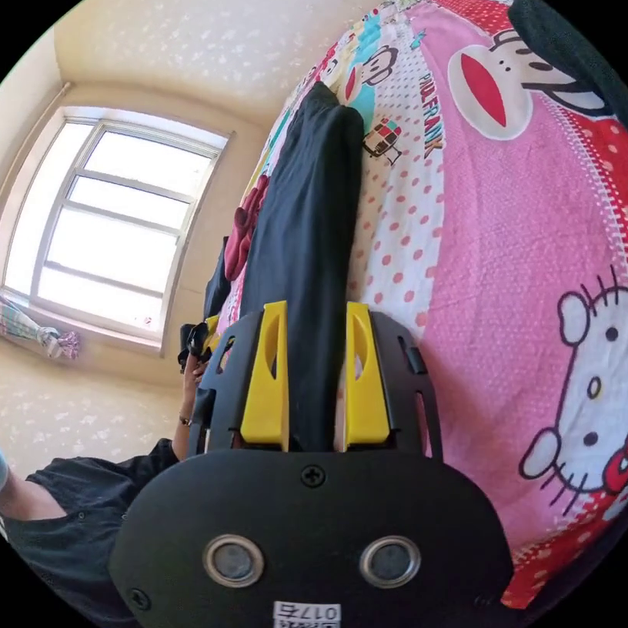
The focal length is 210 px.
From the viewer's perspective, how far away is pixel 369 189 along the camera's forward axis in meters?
0.213

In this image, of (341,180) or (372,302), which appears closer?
(372,302)

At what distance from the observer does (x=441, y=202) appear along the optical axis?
132 mm

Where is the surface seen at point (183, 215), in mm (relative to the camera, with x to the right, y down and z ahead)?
(-1136, -853, 1558)

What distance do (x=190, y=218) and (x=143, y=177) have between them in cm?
68.1

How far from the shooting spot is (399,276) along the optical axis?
15.1 centimetres

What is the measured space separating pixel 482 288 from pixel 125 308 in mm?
2106

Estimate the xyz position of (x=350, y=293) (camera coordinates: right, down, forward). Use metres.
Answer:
(0.034, -0.019, 0.197)

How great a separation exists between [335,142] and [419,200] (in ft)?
0.575

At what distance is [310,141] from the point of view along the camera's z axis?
32.0cm

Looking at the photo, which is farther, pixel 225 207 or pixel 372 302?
pixel 225 207

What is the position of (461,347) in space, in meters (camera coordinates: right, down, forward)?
(0.078, 0.018, 0.098)

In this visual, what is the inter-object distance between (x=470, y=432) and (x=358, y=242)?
187mm

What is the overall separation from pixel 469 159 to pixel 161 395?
1909 millimetres

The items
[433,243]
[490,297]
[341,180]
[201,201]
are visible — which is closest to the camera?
[490,297]

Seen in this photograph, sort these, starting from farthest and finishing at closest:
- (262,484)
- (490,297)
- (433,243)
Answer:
(433,243), (490,297), (262,484)

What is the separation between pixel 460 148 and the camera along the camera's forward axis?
0.384 feet

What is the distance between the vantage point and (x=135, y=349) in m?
1.317

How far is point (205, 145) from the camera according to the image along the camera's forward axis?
1.458 m

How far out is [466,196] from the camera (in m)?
0.112

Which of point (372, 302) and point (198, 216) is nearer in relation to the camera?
point (372, 302)

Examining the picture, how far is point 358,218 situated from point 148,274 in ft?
6.276

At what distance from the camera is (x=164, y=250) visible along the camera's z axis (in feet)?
4.989
